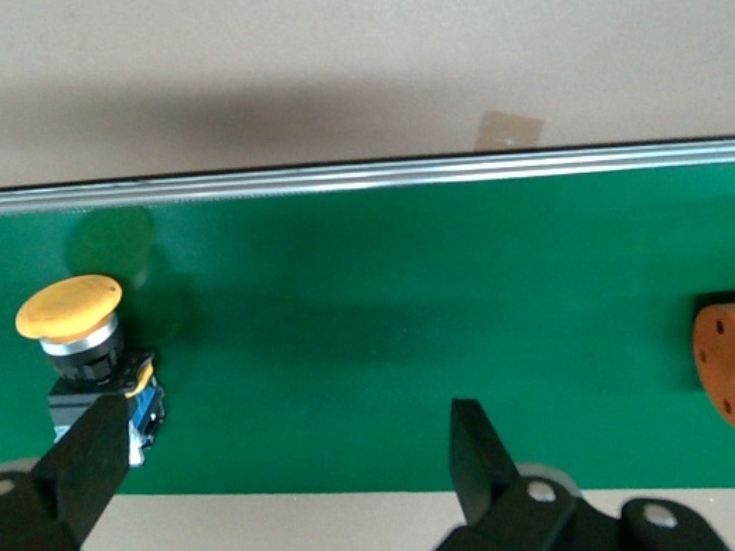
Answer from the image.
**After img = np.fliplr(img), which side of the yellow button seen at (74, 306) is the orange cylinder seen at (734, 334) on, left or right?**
left

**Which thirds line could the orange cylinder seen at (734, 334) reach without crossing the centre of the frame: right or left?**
right

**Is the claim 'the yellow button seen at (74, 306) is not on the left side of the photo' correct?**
no

